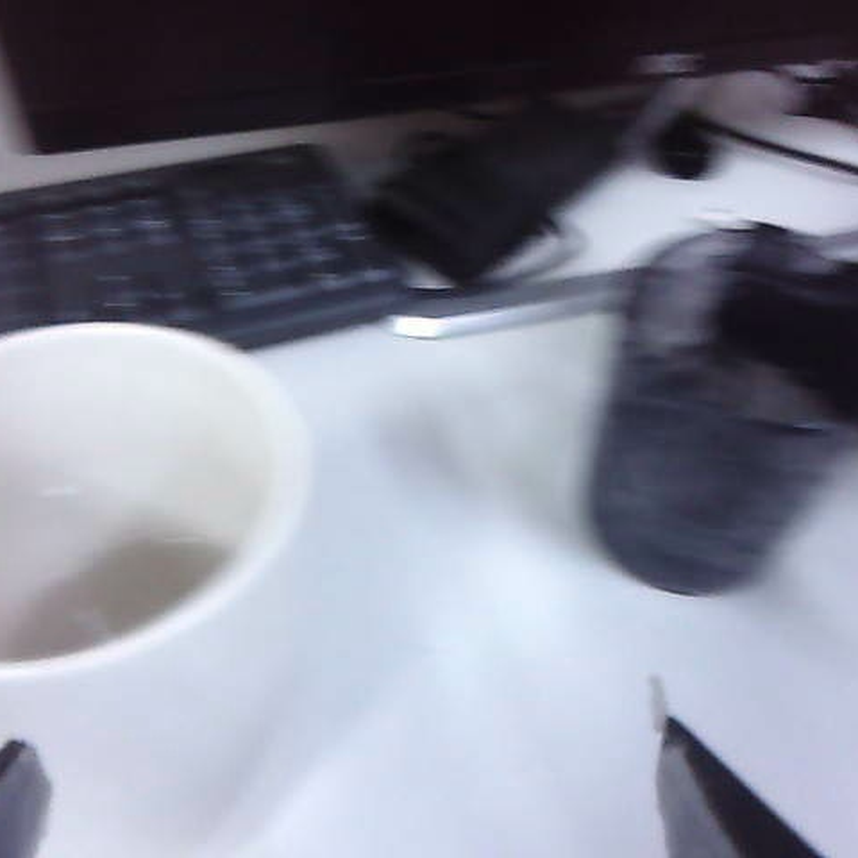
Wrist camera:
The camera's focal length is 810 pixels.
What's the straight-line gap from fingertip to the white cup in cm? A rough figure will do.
13
